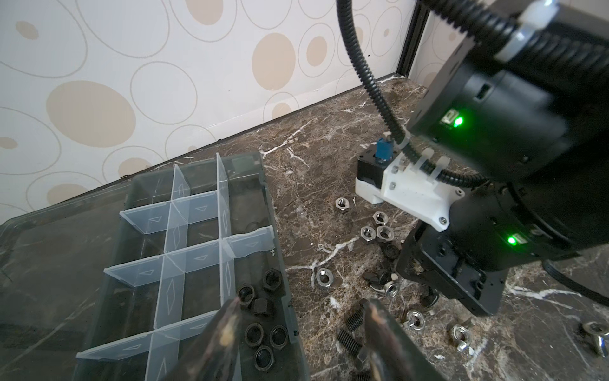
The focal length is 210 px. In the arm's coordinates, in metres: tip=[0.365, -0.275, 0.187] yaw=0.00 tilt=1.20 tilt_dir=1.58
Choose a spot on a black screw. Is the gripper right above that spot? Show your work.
Black screw: at (352, 345)
Spot straight below the gripper: (305, 353)
Error right in the picture ≈ 0.049 m
Error up in the picture ≈ 0.009 m
Picture right, in the arm's axes = (cos(yaw), sin(yaw)) = (cos(0.00), sin(0.00)) = (1.000, 0.000)
Picture up, in the arm's axes = (-sin(yaw), cos(yaw)) = (0.000, 1.000)
Move = error right · picture right + error up · picture up = 0.049 · (1.000, 0.000) + 0.009 · (0.000, 1.000) = (0.049, 0.009) m
New position = tip + move = (0.365, -0.275) + (0.049, 0.009) = (0.414, -0.266) m
Length of the move = √(0.049² + 0.009²) = 0.050 m
Lined up (within 0.02 m)? 0.050 ≥ 0.02, so no
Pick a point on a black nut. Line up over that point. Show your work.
Black nut: at (271, 281)
Spot straight below the gripper: (305, 353)
Error right in the picture ≈ -0.042 m
Error up in the picture ≈ 0.073 m
Picture right, in the arm's axes = (cos(yaw), sin(yaw)) = (cos(0.00), sin(0.00)) = (1.000, 0.000)
Picture up, in the arm's axes = (-sin(yaw), cos(yaw)) = (0.000, 1.000)
Move = error right · picture right + error up · picture up = -0.042 · (1.000, 0.000) + 0.073 · (0.000, 1.000) = (-0.042, 0.073) m
New position = tip + move = (0.365, -0.275) + (-0.042, 0.073) = (0.323, -0.202) m
Length of the move = √((-0.042)² + 0.073²) = 0.084 m
Lined up before the move (within 0.02 m)? 0.084 ≥ 0.02, so no
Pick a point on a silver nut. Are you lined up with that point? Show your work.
Silver nut: at (383, 230)
Spot straight below the gripper: (305, 353)
Error right in the picture ≈ 0.116 m
Error up in the picture ≈ 0.139 m
Picture right, in the arm's axes = (cos(yaw), sin(yaw)) = (cos(0.00), sin(0.00)) = (1.000, 0.000)
Picture up, in the arm's axes = (-sin(yaw), cos(yaw)) = (0.000, 1.000)
Move = error right · picture right + error up · picture up = 0.116 · (1.000, 0.000) + 0.139 · (0.000, 1.000) = (0.116, 0.139) m
New position = tip + move = (0.365, -0.275) + (0.116, 0.139) = (0.481, -0.136) m
Length of the move = √(0.116² + 0.139²) = 0.181 m
Lined up (within 0.02 m)? 0.181 ≥ 0.02, so no
